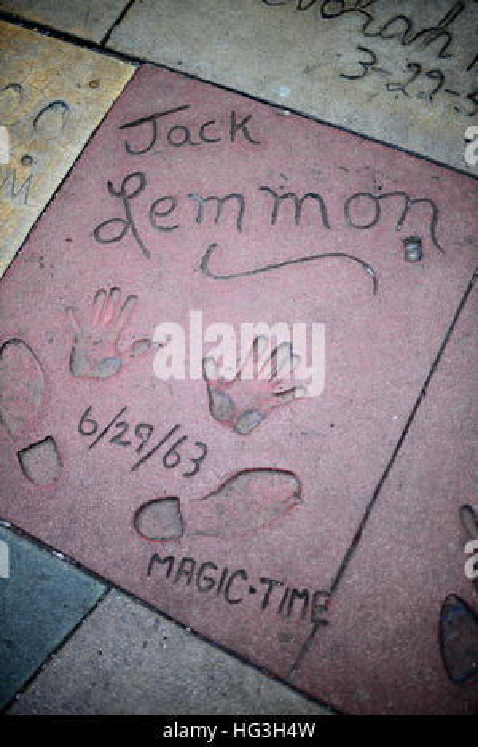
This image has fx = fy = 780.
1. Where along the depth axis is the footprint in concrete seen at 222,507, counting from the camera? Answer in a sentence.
The picture puts the footprint in concrete seen at 222,507 at a depth of 1.33 m.
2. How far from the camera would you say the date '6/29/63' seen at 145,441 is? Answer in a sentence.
The distance from the camera to the date '6/29/63' seen at 145,441 comes out to 1.38 m.
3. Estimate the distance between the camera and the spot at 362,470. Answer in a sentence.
From the viewpoint of this photo, the spot at 362,470 is 1.33 m away.
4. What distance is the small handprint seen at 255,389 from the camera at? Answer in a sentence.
By my estimate, the small handprint seen at 255,389 is 1.38 m from the camera.
